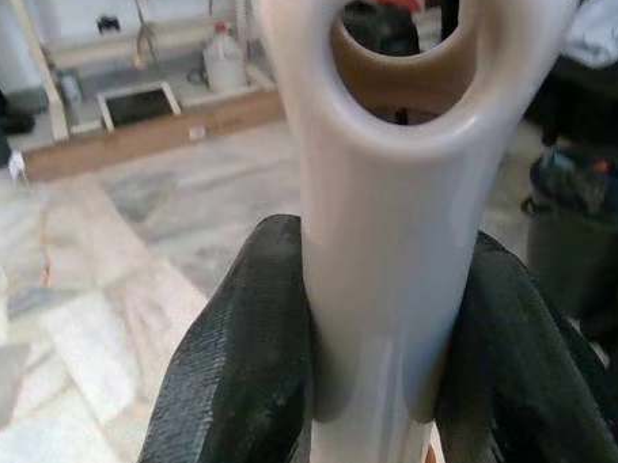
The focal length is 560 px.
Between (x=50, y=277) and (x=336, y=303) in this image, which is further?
(x=50, y=277)

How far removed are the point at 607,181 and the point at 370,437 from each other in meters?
1.06

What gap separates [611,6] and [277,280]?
1.22 meters

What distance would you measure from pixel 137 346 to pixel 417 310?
112.5 centimetres

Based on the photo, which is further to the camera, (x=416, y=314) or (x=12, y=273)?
(x=12, y=273)

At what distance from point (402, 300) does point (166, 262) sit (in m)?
1.28

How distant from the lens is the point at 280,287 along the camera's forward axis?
0.07m

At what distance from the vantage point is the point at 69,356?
1.11 m

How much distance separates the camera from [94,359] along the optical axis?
1.10m

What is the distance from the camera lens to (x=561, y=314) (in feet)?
0.23

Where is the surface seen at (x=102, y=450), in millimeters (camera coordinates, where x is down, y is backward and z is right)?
(363, -952, -343)

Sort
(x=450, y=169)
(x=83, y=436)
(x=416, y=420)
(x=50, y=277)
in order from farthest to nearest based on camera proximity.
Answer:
(x=50, y=277)
(x=83, y=436)
(x=416, y=420)
(x=450, y=169)

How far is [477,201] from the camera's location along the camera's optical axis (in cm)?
6.0

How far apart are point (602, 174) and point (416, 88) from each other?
108.1 cm

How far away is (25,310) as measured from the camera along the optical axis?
1215mm

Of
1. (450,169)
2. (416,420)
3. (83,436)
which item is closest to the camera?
(450,169)

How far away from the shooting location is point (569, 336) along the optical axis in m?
0.07

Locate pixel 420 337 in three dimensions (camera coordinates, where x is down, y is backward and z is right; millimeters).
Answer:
(13, -69, 14)

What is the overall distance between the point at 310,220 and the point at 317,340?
0.02 m

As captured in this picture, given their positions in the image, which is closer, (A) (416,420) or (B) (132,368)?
(A) (416,420)

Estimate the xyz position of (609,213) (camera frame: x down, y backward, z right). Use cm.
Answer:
(-3.1, -95.1, 52.7)

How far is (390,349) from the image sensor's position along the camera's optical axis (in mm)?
69

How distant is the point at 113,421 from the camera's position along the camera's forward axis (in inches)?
39.03
